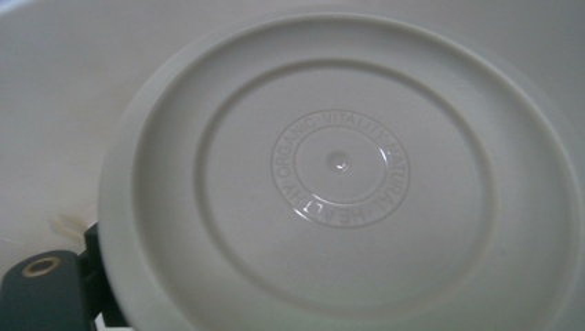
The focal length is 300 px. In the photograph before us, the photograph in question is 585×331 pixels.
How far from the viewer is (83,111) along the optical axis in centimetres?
10.8

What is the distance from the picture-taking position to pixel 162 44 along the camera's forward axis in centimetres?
9.0

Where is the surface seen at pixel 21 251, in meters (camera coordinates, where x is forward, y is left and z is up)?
(0.124, 0.113, -0.036)

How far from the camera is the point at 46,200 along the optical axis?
0.391 ft

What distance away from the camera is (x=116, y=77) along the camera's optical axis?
10.7 cm

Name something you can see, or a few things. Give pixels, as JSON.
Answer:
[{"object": "round white lid", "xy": [338, 179]}]

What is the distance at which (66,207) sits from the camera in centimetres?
12.6

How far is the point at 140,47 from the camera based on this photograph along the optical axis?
0.350ft

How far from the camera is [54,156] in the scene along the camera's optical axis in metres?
0.111

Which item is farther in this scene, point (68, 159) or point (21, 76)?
point (68, 159)

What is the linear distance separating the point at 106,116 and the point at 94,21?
0.032 m

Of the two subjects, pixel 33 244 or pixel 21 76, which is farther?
pixel 33 244

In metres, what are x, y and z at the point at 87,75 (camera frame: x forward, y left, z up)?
(0.102, 0.070, 0.031)

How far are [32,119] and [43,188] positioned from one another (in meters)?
0.031

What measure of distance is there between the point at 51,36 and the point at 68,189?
6.2 cm

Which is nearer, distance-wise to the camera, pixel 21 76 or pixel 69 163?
pixel 21 76

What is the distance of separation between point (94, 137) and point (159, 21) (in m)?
0.051

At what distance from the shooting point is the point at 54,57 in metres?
0.093
